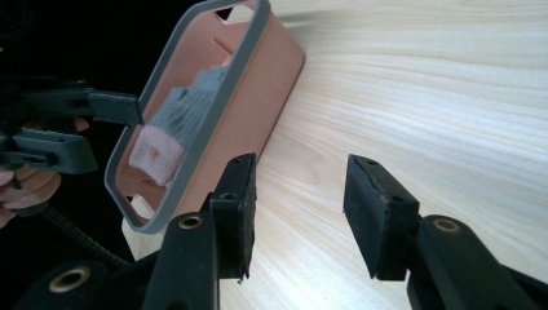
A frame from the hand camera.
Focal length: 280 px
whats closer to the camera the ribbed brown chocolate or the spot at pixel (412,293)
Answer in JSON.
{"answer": null}

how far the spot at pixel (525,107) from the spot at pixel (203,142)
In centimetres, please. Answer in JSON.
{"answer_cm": 23.8}

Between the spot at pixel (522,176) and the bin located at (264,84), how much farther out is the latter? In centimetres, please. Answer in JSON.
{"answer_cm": 12.6}

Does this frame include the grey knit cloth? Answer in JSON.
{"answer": true}

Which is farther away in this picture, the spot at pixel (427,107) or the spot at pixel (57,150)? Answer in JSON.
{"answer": "spot at pixel (427,107)"}

